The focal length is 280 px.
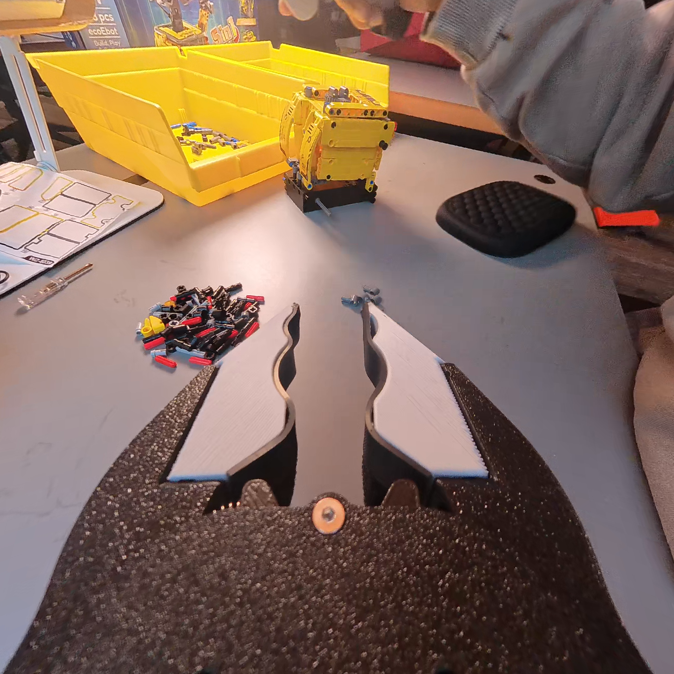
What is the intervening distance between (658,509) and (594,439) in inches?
1.73

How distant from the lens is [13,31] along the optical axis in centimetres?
22.7

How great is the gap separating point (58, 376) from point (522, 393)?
0.336 metres

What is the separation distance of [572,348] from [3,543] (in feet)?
1.305

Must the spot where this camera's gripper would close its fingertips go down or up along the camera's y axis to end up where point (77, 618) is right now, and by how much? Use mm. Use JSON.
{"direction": "down", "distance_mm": 57}

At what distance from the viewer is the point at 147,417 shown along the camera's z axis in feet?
0.604

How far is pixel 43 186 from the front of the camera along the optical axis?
0.314m

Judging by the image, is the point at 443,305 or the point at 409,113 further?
the point at 409,113

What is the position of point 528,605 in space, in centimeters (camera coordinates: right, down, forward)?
(2.8, 4.0, 4.2)

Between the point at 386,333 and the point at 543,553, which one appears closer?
the point at 543,553

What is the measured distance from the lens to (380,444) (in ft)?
0.231

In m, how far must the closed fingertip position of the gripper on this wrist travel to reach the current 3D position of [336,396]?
0.076

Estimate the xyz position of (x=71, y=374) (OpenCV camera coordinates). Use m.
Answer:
(-0.187, 0.026, 0.199)

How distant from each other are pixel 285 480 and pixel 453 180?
0.497 m

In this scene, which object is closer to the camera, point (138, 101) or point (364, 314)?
point (364, 314)

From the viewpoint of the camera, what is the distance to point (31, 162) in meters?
0.396

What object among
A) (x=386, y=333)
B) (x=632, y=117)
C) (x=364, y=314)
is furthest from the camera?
(x=632, y=117)

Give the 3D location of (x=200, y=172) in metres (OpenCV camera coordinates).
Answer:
(-0.150, -0.180, 0.310)

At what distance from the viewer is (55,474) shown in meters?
0.160

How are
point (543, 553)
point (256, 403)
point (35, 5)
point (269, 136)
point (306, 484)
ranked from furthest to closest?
point (269, 136)
point (35, 5)
point (306, 484)
point (256, 403)
point (543, 553)

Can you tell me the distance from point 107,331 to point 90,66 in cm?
44.6

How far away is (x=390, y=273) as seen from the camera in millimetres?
297

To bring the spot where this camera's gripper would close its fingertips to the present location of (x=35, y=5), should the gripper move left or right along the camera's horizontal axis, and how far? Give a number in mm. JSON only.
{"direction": "left", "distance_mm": 239}

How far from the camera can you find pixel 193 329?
222 mm

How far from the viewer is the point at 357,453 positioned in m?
0.180

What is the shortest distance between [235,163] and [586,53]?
0.353 metres

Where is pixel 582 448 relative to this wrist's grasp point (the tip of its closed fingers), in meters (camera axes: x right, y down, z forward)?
(0.167, 0.090, 0.039)
